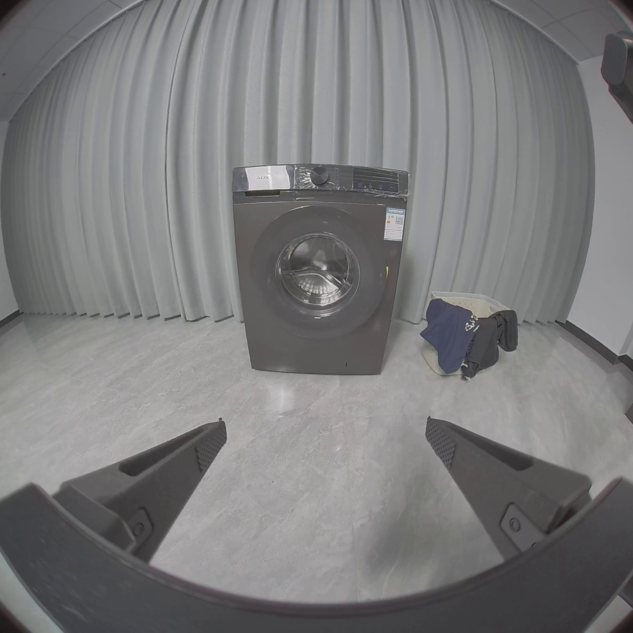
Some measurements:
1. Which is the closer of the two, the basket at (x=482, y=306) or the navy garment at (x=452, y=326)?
navy garment
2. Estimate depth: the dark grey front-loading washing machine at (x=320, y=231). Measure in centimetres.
69.4
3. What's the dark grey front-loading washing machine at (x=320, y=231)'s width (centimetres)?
58.4
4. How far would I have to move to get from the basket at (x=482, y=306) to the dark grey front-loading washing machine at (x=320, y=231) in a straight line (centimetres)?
97.9
